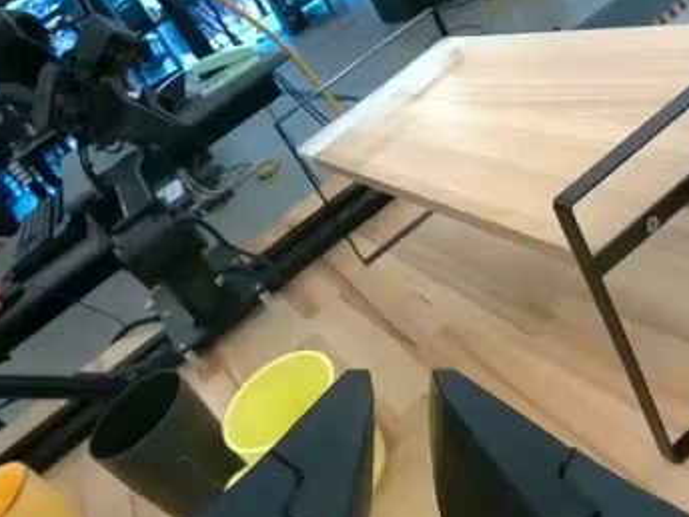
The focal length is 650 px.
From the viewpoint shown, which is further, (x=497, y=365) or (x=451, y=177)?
(x=497, y=365)

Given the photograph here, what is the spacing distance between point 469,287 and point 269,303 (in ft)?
0.868

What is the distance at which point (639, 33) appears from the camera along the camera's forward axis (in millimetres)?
449

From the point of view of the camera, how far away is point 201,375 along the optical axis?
2.297 ft

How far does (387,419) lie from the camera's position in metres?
0.502

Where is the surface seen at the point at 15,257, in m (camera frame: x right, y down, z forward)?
(-0.615, -0.001, 1.212)

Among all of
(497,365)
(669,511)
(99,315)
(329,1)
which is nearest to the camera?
(669,511)

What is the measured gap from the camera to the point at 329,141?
2.053 feet

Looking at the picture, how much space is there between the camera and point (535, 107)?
0.455 meters

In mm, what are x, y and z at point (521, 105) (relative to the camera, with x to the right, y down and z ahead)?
(126, -109, 467)

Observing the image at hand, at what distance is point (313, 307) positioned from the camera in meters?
0.697

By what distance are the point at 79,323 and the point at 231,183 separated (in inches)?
99.88

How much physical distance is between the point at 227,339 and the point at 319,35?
12.863 ft

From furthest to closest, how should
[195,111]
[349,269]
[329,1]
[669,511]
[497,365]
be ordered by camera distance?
[329,1], [195,111], [349,269], [497,365], [669,511]

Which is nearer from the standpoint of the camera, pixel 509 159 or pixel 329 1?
pixel 509 159

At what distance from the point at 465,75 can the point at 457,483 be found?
1.742ft

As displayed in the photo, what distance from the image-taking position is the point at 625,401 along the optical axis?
0.403m

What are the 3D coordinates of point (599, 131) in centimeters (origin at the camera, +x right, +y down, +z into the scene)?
(15.0, -7.4, 38.3)

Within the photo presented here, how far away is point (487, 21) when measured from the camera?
13.133 feet

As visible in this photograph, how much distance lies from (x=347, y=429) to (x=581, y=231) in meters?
0.259

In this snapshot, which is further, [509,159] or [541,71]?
[541,71]

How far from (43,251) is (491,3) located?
149.71 inches

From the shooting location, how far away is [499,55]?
568mm
